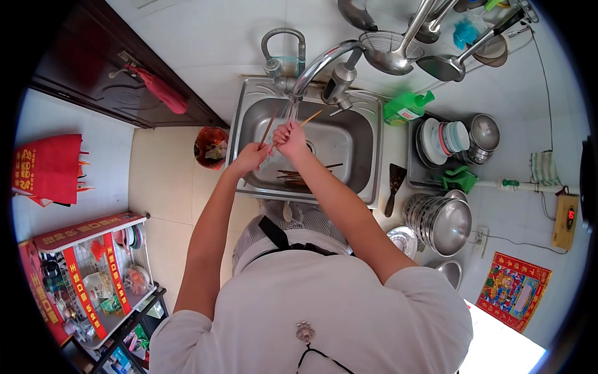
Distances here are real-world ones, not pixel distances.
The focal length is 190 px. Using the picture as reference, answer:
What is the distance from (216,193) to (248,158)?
10.7 cm

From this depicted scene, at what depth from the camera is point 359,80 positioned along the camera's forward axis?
0.60 m

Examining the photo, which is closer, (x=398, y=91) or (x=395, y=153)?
(x=398, y=91)

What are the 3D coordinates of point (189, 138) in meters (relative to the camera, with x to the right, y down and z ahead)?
(-0.896, -0.367, 1.268)

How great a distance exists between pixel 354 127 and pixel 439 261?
2.347ft

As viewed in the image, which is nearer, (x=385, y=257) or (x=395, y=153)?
(x=385, y=257)

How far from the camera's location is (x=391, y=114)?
24.40 inches

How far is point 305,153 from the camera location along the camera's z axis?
0.45 m

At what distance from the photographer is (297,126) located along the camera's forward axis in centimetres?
49.8

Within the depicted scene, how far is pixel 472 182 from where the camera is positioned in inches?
25.38

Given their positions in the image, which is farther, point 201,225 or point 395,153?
point 395,153

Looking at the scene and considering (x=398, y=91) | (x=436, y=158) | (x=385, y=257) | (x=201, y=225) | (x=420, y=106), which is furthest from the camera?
(x=436, y=158)

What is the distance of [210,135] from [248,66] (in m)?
0.75

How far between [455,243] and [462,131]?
433mm

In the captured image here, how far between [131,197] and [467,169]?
2524 millimetres

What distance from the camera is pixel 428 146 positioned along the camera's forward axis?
0.63m

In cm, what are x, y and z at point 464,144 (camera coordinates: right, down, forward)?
(62.9, -16.1, 54.1)

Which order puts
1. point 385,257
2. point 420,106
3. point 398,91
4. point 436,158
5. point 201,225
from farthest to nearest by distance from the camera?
point 436,158
point 398,91
point 420,106
point 201,225
point 385,257

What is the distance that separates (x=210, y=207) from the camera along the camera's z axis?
0.35 meters

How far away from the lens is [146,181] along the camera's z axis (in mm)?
1260

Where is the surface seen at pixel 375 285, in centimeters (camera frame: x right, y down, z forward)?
(8.9, 12.6, 20.5)

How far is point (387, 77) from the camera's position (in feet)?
1.56

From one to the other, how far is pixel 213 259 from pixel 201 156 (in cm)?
98.2
